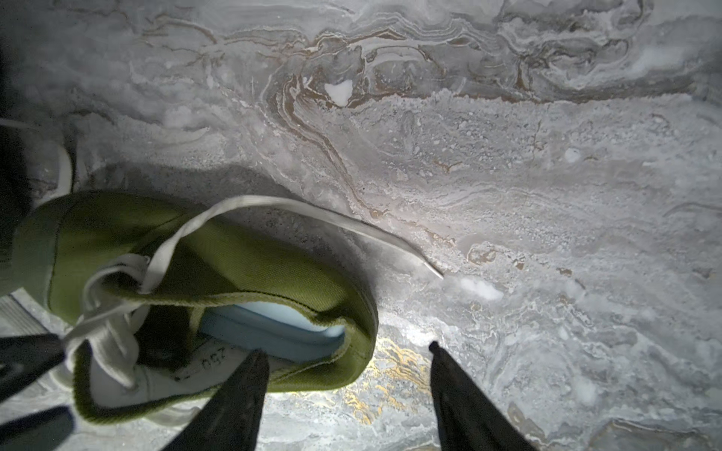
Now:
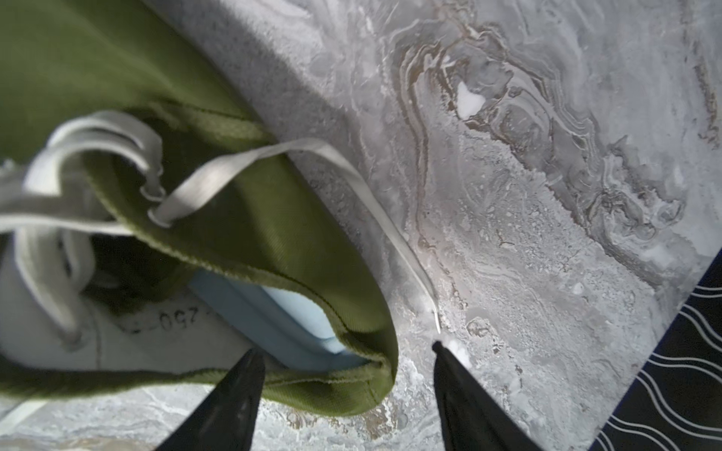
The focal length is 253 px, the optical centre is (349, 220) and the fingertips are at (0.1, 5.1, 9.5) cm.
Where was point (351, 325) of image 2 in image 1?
[317, 307]
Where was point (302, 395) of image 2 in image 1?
[310, 378]
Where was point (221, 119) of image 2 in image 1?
[170, 222]
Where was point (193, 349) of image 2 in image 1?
[224, 377]
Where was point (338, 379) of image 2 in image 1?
[338, 355]
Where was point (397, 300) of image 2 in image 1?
[384, 271]
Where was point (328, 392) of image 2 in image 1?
[333, 368]
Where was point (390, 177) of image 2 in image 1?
[318, 183]
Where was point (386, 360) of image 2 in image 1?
[348, 320]
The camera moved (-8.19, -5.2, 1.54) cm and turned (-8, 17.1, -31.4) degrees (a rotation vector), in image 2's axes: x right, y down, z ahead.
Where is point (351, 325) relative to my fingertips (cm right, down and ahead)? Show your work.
Match in image 1: (317, 307)
Lens distortion: small
Corrected for the turn = (317, 307) rotated by (8, -17.1, 31.4) degrees = (205, 225)
Parallax in x = 205 - 351 = -146 px
Pixels from centre = 205 - 349 = -144 px
Depth = (focal length * move right - pixels from centre * move ahead) / parallax = (253 * (-8.19) - (-144) * 1.54) / (-146) = (-2072.07 - (-221.76)) / (-146) = -1850.31 / (-146) = 12.7 cm
Right of the camera ≈ 0.1 cm
Down from the camera ≈ 4.9 cm
From the fingertips = (right, down, depth) - fingertips = (0.1, 4.9, 12.7) - (0.1, 5.1, 9.5) = (0.0, -0.2, 3.2) cm
Is that point where the fingertips would close? no
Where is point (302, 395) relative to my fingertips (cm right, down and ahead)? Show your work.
Match in image 1: (310, 378)
Lens distortion: small
Corrected for the turn = (310, 378) rotated by (8, -17.1, 31.4) degrees = (159, 286)
Parallax in x = 159 - 302 = -143 px
Pixels from centre = 159 - 349 = -190 px
Depth = (focal length * move right - pixels from centre * move ahead) / parallax = (253 * (-8.19) - (-190) * 1.54) / (-143) = (-2072.07 - (-292.6)) / (-143) = -1779.47 / (-143) = 12.4 cm
Right of the camera ≈ -2.3 cm
Down from the camera ≈ 8.0 cm
From the fingertips = (right, down, depth) - fingertips = (-2.3, 8.0, 12.4) - (0.1, 5.1, 9.5) = (-2.4, 2.9, 2.9) cm
Is that point where the fingertips would close? no
